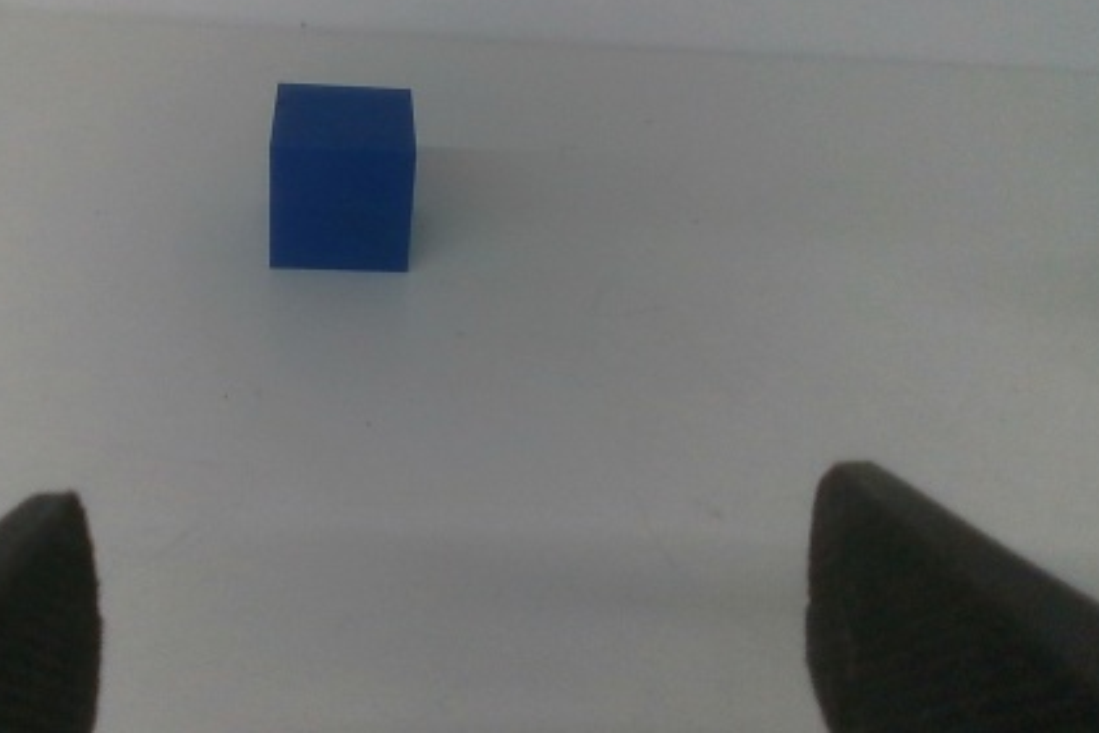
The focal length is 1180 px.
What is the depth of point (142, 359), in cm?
38.7
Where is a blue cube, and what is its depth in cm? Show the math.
Position in the image: (344, 181)
Edge pixels: (339, 268), (345, 87)
Size in pixels = √((345 − 339)² + (268 − 87)²) = 181 px
True size ≈ 6.8 cm
Depth = focal length × true size / size in pixels = 1180 × 6.8 / 181 = 44.3 cm
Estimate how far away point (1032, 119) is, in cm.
59.0
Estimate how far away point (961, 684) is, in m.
0.090
